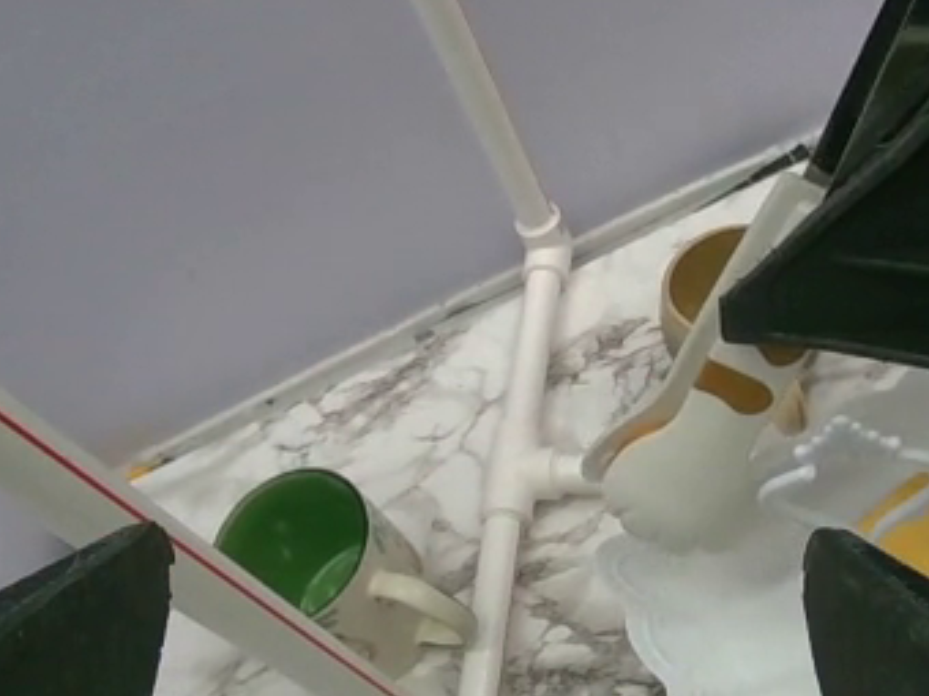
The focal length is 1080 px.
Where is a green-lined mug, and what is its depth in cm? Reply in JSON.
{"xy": [301, 530], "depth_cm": 65.4}
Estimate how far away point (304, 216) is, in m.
0.731
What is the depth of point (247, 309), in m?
0.780
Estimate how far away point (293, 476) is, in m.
0.639
